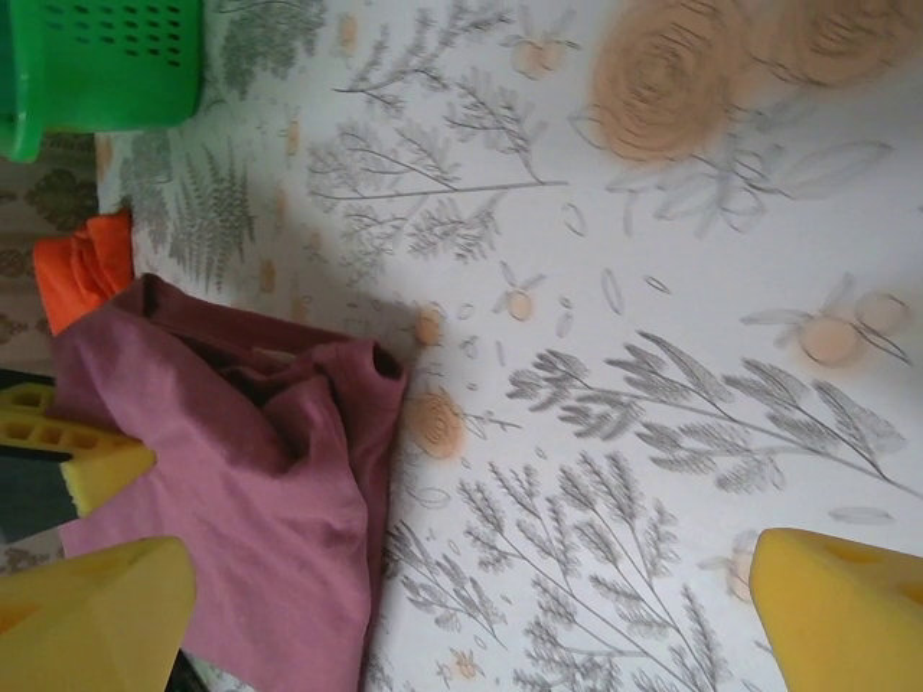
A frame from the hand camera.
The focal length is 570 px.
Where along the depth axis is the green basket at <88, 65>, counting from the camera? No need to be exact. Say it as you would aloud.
thirty centimetres
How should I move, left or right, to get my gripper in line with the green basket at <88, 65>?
left
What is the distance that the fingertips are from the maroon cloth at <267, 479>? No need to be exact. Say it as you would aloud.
thirteen centimetres
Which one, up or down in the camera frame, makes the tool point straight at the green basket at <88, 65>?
up
